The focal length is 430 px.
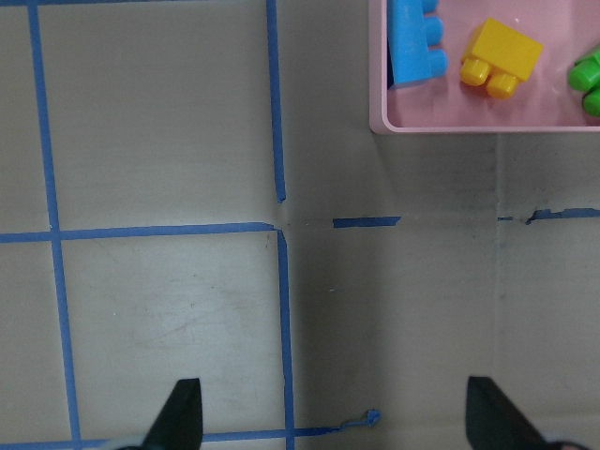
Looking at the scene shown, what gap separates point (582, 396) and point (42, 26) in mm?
717

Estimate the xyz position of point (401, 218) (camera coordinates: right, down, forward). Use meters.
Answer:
(0.108, -0.009, 0.474)

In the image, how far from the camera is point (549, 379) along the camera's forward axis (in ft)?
1.65

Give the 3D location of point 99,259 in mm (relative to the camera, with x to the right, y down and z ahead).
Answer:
(-217, 35, 466)

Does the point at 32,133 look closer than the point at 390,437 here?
Yes

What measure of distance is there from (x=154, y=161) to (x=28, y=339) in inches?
9.44

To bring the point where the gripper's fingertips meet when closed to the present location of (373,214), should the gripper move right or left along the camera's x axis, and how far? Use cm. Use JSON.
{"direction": "right", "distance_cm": 6.5}

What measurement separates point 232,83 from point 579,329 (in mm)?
475

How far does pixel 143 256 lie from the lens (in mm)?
468

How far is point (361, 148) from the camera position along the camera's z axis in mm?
464

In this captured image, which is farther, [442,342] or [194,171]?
[442,342]

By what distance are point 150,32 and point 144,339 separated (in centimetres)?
32.5

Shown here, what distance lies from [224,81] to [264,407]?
36.0cm

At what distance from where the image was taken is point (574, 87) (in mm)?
453

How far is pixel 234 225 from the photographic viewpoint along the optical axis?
468 millimetres

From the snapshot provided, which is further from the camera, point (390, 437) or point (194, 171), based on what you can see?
point (390, 437)

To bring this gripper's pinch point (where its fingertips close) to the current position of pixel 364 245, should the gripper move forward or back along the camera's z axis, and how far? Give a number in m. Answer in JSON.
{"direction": "forward", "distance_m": 0.315}

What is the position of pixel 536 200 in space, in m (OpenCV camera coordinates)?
(0.258, -0.029, 0.478)

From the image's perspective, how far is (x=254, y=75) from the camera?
45.2 cm

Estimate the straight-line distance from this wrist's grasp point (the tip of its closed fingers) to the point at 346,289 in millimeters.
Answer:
322

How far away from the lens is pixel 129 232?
1.523 feet

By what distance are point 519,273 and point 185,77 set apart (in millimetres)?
420

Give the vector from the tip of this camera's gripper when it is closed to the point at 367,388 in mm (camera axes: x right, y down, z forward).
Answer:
(62, 126, 334)

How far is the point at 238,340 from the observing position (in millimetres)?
482

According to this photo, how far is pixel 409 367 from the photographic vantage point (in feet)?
1.62
